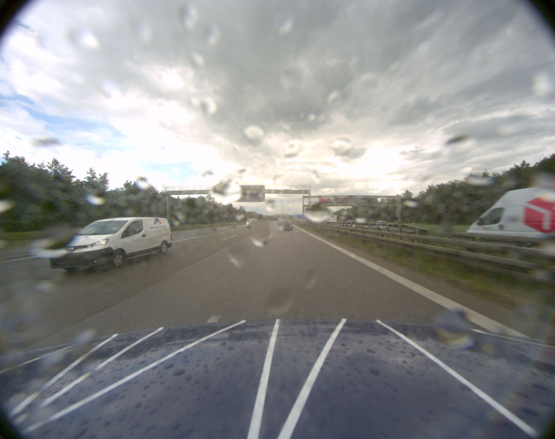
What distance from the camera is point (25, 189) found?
76.8ft

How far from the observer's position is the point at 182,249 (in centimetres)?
1186

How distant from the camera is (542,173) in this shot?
34259mm

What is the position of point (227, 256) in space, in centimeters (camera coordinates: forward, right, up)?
(912, -238, -162)

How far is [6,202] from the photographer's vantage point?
22.4 metres

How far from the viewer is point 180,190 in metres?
40.7

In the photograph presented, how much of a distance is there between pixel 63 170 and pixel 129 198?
12.4 metres

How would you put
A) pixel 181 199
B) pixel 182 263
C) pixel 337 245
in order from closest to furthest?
1. pixel 182 263
2. pixel 337 245
3. pixel 181 199

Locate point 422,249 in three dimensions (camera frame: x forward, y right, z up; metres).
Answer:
(8.13, 6.00, -1.15)

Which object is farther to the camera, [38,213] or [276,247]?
[38,213]

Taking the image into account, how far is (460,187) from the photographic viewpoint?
51825 mm

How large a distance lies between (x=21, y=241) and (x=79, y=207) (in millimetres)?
13571

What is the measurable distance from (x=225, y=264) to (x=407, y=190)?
88.8 m

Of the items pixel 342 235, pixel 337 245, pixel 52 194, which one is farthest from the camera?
pixel 52 194

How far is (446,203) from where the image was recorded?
55.3 meters

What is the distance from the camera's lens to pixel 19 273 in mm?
7087

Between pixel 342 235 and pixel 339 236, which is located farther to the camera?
pixel 339 236

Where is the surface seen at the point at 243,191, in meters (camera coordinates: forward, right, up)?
(40.23, -7.21, 6.19)

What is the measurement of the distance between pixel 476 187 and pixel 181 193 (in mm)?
71939

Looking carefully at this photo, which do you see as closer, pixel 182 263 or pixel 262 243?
pixel 182 263

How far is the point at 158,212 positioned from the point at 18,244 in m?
33.4

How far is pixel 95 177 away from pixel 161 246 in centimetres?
3894

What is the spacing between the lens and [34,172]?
23.7 m
